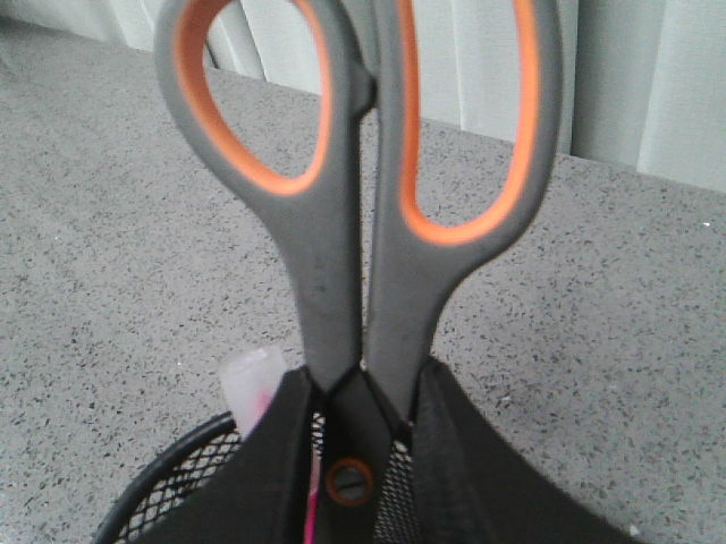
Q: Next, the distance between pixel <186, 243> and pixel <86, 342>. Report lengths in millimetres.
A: About 80 mm, straight-line.
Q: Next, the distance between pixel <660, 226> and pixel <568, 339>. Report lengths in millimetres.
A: About 89 mm, straight-line.
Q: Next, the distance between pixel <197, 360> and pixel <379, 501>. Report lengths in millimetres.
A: About 180 mm, straight-line.
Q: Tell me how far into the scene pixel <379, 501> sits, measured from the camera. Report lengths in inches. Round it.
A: I'd estimate 5 in.
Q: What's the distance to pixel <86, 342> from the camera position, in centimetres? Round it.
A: Depth: 29 cm.
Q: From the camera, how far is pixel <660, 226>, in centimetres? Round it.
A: It's roughly 29 cm from the lens.
